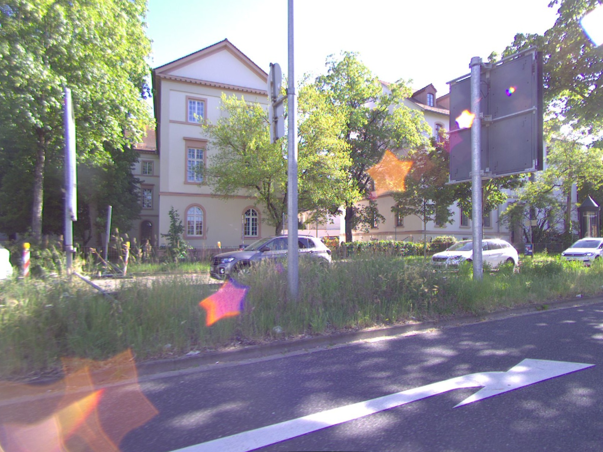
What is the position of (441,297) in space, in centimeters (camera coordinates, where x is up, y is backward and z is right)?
(-122, -648, 250)

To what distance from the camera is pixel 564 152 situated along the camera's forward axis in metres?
26.2

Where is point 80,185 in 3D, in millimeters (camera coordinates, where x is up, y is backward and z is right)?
(2901, -29052, -16544)

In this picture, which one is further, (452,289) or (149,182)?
(149,182)

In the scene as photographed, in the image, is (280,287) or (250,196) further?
(250,196)

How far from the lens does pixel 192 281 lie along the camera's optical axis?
534cm

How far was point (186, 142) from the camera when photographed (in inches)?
1071

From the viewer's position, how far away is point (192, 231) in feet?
108

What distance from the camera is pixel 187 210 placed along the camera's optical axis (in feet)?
94.3

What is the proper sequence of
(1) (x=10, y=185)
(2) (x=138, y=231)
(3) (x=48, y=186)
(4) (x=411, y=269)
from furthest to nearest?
1. (2) (x=138, y=231)
2. (3) (x=48, y=186)
3. (1) (x=10, y=185)
4. (4) (x=411, y=269)

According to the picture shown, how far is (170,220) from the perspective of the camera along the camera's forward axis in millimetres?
24972

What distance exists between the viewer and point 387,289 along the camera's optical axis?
6401 mm

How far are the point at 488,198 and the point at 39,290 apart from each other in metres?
28.6

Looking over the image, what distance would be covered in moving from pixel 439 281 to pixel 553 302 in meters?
3.04

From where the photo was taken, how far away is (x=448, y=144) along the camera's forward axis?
10033 millimetres

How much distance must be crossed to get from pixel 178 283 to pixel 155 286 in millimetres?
311

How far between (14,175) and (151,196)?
26236mm

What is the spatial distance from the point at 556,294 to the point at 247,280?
6.83 m

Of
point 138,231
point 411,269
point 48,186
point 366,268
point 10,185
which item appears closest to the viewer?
point 366,268

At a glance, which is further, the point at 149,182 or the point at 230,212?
the point at 149,182

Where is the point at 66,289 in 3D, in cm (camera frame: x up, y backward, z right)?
(-76, -480, -291)

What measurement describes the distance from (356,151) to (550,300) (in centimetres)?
3276

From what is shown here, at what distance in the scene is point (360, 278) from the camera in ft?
20.7
